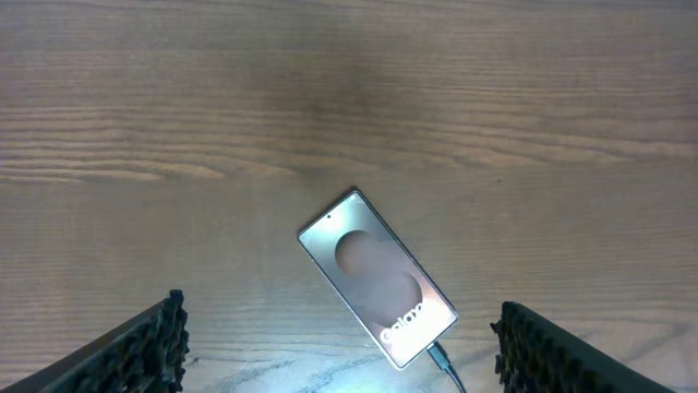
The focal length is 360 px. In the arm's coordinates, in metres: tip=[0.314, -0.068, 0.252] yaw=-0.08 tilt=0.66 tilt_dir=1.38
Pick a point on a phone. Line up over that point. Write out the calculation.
Phone: pixel (390, 295)
Where the gripper would land: (326, 282)
Offset right in the picture ≈ 0.063 m
Offset up in the picture ≈ -0.011 m
Picture right, in the arm's axes = (cos(yaw), sin(yaw)) = (cos(-0.08), sin(-0.08)) = (0.997, -0.080)
Picture up, in the arm's axes = (-sin(yaw), cos(yaw)) = (0.080, 0.997)
Move = offset right * picture right + offset up * picture up = 0.063 * (0.997, -0.080) + (-0.011) * (0.080, 0.997) = (0.062, -0.016) m
Goal = tip + move = (0.314, -0.068) + (0.062, -0.016) = (0.376, -0.084) m
Distance to move = sqrt(0.062^2 + (-0.016)^2) = 0.064 m
Already lined up (within 0.02 m)? 0.064 >= 0.02, so no
